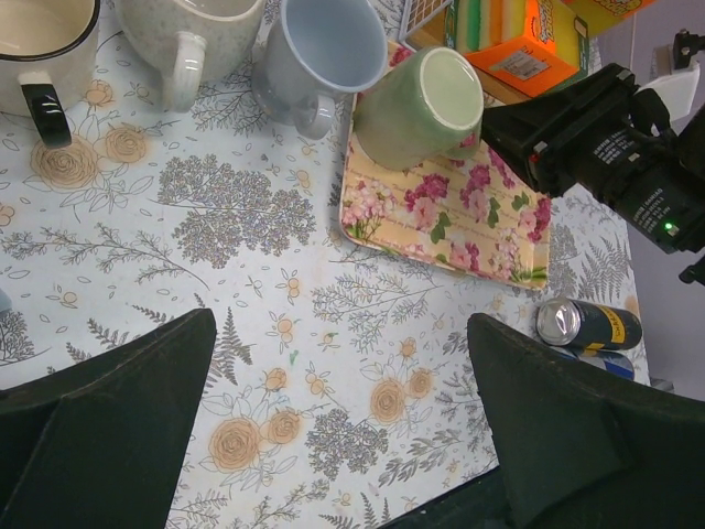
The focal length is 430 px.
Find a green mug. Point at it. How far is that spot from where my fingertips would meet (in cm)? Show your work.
Where the fingertips would meet: at (339, 321), depth ≈ 14.9 cm
Green mug: at (422, 112), depth ≈ 34.6 cm
Ahead = object depth - fingertip depth = 34.6 - 14.9 = 19.7 cm
Right of the fingertips ≈ 6.4 cm
Down from the fingertips ≈ -14.3 cm
Distance = sqrt(ahead^2 + right^2 + down^2) = sqrt(19.7^2 + 6.4^2 + (-14.3)^2) = 25.2 cm
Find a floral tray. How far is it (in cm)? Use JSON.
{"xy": [468, 217], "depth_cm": 47.7}
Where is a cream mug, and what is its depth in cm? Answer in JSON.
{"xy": [194, 41], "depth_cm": 26.8}
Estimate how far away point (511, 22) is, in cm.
44.2
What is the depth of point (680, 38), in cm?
34.4
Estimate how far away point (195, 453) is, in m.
0.317
